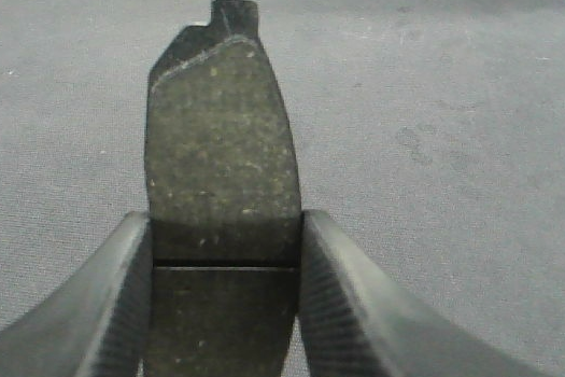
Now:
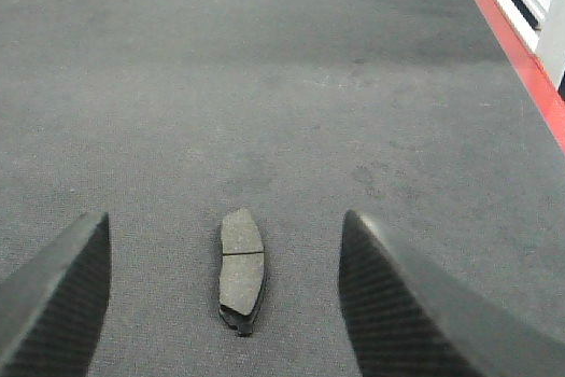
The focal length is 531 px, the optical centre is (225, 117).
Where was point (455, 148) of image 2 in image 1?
[510, 107]
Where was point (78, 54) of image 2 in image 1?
[104, 4]
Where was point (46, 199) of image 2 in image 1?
[77, 162]
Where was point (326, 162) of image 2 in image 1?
[368, 123]
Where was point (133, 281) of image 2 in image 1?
hidden
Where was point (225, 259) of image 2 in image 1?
hidden
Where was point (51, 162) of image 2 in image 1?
[80, 122]
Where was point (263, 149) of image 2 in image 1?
[299, 108]
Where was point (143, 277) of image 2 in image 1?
hidden
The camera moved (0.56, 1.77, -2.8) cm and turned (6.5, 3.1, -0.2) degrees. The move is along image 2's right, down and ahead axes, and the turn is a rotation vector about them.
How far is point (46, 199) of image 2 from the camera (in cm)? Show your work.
In image 1: (77, 162)
Lens distortion: small
With the camera's turn undone = (77, 162) rotated by (-6.5, -3.1, 0.2) degrees = (43, 224)
Shift in y = 224 - 199 = 25 px
Pixels from centre = 224 - 117 = 107 px
Depth = (focal length × move down - pixels from centre × move ahead) / shift = (531 × 1.77 - 107 × (-2.8)) / 25 = (939.87 - (-299.6)) / 25 = 1239.47 / 25 = 49.6 cm
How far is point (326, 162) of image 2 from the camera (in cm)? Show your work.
In image 1: (368, 123)
Lens distortion: small
With the camera's turn undone = (368, 123) rotated by (-6.5, -3.1, 0.2) degrees = (338, 184)
Shift in y = 184 - 162 = 22 px
Pixels from centre = 184 - 117 = 67 px
Depth = (focal length × move down - pixels from centre × move ahead) / shift = (531 × 1.77 - 67 × (-2.8)) / 22 = (939.87 - (-187.6)) / 22 = 1127.47 / 22 = 51.2 cm
